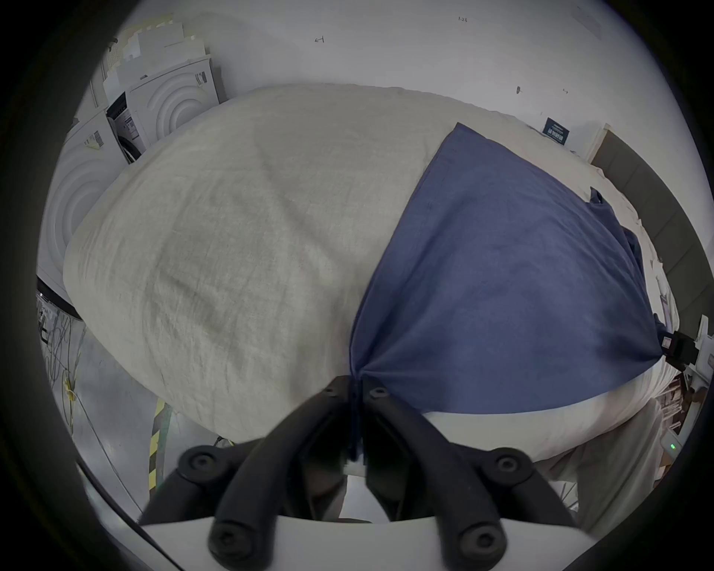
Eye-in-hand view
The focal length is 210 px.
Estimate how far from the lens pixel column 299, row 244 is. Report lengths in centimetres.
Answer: 17.0
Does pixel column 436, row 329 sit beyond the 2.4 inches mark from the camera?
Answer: yep
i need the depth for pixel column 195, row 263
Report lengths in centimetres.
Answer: 16.0
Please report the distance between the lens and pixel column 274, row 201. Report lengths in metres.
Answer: 0.197
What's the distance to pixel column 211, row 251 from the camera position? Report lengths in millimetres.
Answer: 167
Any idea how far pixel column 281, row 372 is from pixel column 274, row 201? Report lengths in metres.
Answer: 0.165
